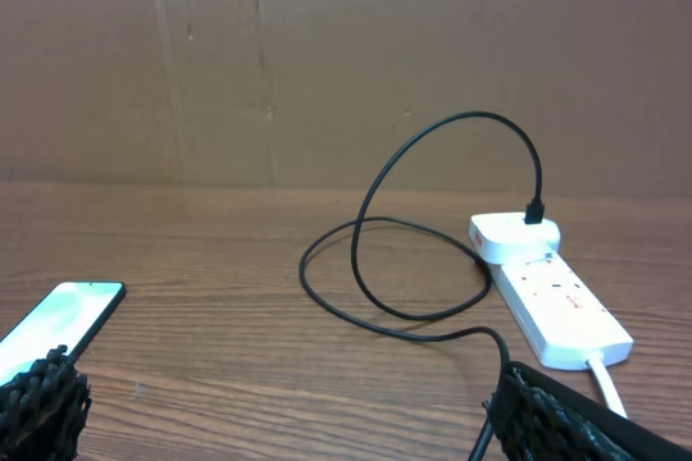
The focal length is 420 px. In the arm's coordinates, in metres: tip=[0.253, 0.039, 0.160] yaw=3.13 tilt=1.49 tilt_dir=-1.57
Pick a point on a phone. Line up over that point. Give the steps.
Phone: pixel (64, 320)
Where the gripper would land: below the image
Error right in the image ≈ -0.221 m
Error up in the image ≈ 0.217 m
Image right, in the arm's axes = (cos(yaw), sin(yaw)) = (cos(3.13), sin(3.13)) = (-1.000, 0.012)
Image up, in the arm's axes = (-sin(yaw), cos(yaw)) = (-0.012, -1.000)
Move = error right * image right + error up * image up = -0.221 * (-1.000, 0.012) + 0.217 * (-0.012, -1.000) = (0.218, -0.220) m
Target = tip + move = (0.253, 0.039) + (0.218, -0.220) = (0.471, -0.181) m
Length of the move = sqrt(0.218^2 + (-0.220)^2) = 0.310 m
Already lined up (within 0.02 m)? 0.310 >= 0.02, so no
